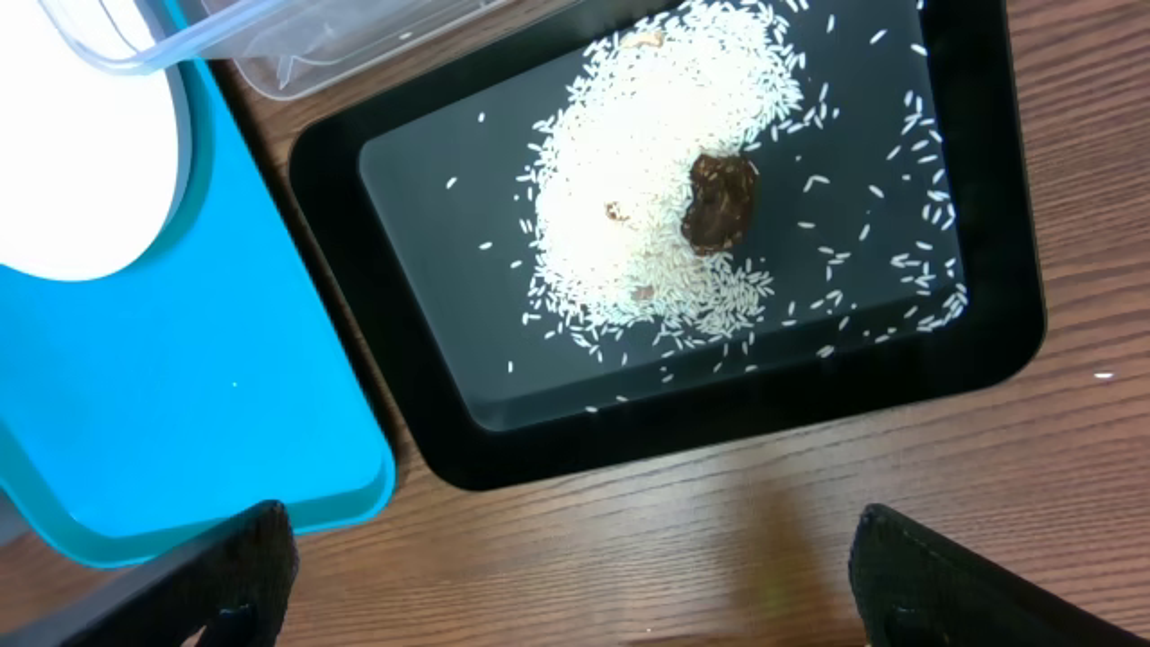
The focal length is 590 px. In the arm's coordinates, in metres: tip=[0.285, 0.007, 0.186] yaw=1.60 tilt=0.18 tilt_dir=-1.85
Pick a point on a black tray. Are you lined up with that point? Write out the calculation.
Black tray: at (532, 443)
Going straight down, the gripper lands at: (641, 248)
Error right in the image ≈ -0.053 m
Error up in the image ≈ -0.109 m
Image right, in the arm's axes = (cos(yaw), sin(yaw)) = (cos(1.60), sin(1.60)) = (-0.029, 1.000)
Image up, in the arm's axes = (-sin(yaw), cos(yaw)) = (-1.000, -0.029)
Move = error right × image right + error up × image up = -0.053 × (-0.029, 1.000) + (-0.109) × (-1.000, -0.029) = (0.111, -0.050) m
Target = tip + move = (0.285, 0.007) + (0.111, -0.050) = (0.396, -0.043) m
Length of the move = √(0.111² + (-0.050)²) = 0.122 m
Lined up (within 0.02 m)? 0.122 ≥ 0.02, so no
